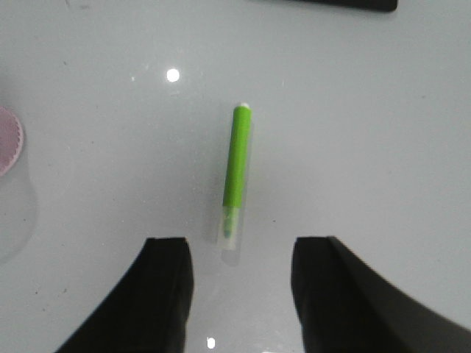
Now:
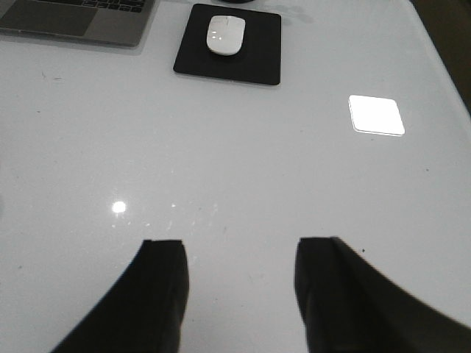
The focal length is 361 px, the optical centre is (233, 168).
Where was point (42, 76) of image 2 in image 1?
[64, 4]
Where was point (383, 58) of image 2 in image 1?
out of view
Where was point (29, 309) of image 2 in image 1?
hidden
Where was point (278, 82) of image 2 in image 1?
[394, 7]
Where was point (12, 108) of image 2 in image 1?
[34, 59]
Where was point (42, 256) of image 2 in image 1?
[92, 277]
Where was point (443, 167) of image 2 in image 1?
out of view
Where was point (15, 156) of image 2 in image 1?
[47, 135]
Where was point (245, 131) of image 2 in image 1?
[338, 96]
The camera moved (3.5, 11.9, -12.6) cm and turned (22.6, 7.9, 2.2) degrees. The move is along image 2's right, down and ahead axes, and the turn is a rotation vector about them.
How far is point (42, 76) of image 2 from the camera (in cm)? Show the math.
In image 1: (64, 4)
Lens distortion: small
With the camera's turn undone = (64, 4) rotated by (-22.6, -7.9, -2.2) degrees = (14, 158)
Shift in y = 158 - 76 = 82 px
Pixels from centre = 158 - 168 = -10 px
Depth = (focal length * move down - pixels from centre * move ahead) / shift = (361 * 11.9 - (-10) * (-12.6)) / 82 = (4295.9 - 126) / 82 = 4169.9 / 82 = 50.9 cm
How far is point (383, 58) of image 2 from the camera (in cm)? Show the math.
In image 1: out of view, so can't triangulate
Depth ~ 61.8 cm
